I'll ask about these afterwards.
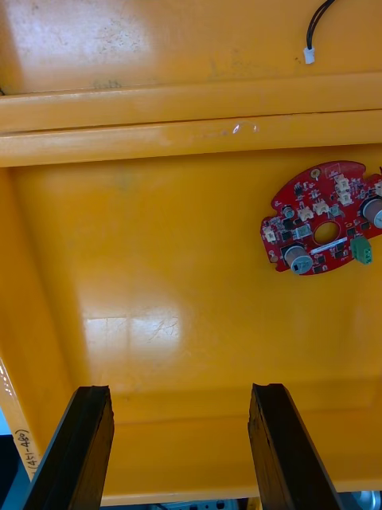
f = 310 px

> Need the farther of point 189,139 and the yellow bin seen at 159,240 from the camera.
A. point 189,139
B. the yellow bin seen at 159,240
B
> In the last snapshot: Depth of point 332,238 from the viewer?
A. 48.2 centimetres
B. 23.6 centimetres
B
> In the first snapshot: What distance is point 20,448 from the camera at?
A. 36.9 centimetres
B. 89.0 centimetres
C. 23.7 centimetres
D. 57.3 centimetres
C
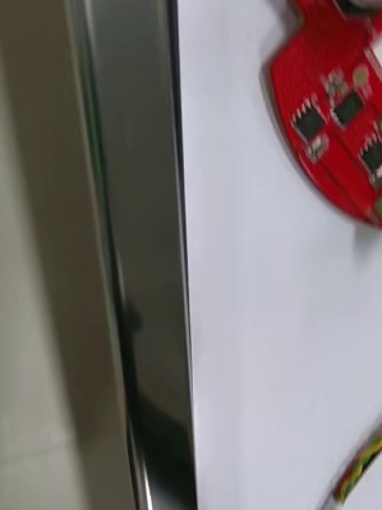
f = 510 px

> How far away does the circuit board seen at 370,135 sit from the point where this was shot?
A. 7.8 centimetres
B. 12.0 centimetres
B
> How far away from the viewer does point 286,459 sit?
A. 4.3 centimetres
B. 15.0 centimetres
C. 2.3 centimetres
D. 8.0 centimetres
B
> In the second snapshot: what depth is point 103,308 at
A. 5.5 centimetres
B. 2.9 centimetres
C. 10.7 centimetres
C
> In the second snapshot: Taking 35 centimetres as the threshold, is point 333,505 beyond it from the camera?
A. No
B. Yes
A
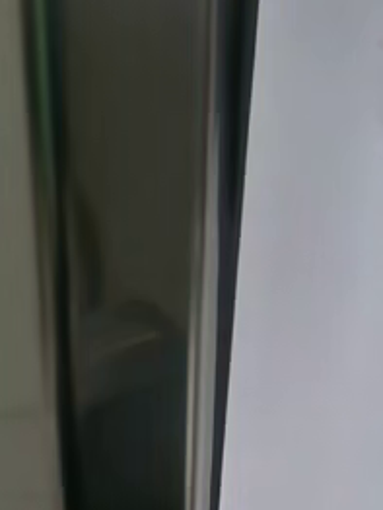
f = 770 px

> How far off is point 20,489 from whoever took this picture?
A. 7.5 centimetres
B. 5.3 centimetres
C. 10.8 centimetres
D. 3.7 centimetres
C
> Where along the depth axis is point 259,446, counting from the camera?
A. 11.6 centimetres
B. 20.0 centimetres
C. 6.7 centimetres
A
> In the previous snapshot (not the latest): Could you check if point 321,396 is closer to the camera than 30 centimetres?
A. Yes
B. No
A
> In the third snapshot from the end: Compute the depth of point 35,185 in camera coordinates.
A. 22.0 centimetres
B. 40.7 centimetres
A
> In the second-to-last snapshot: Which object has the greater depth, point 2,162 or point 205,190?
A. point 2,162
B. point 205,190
B
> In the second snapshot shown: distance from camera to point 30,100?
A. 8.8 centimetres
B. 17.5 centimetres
A
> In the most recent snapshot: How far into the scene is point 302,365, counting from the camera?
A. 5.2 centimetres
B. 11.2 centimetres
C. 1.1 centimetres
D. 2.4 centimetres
B
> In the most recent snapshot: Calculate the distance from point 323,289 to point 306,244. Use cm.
0.7 centimetres
